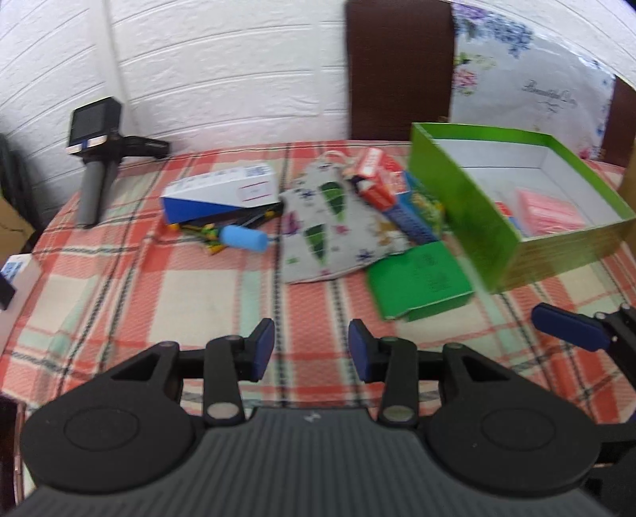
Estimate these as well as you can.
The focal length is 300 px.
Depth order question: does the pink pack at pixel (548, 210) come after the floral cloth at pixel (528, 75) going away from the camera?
nope
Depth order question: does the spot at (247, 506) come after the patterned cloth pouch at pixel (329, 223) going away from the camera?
nope
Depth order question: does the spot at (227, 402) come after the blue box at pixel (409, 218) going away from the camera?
nope
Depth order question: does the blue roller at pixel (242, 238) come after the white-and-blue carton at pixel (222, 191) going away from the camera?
nope
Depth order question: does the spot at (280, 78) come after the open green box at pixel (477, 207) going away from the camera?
yep
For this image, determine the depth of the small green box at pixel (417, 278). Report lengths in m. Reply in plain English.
From where the picture was taken, the small green box at pixel (417, 278) is about 0.222 m away.
